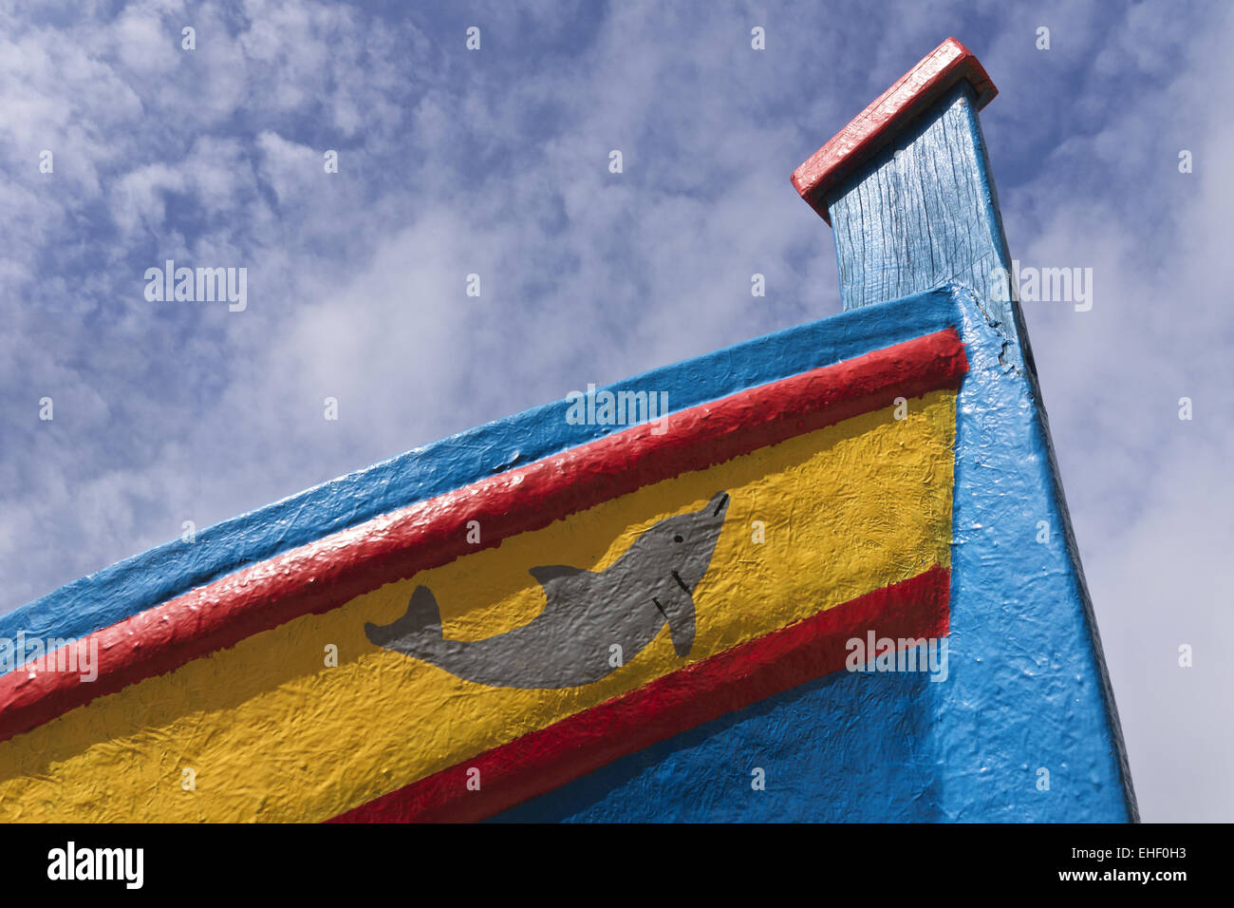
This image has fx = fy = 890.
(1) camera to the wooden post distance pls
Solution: 32.0in.
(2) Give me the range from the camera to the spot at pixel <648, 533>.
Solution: 24.7in.
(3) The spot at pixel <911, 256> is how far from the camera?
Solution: 31.4in.
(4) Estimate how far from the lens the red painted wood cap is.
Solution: 33.0in.
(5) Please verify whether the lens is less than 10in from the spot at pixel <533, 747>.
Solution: No.
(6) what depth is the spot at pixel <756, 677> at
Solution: 24.6in.
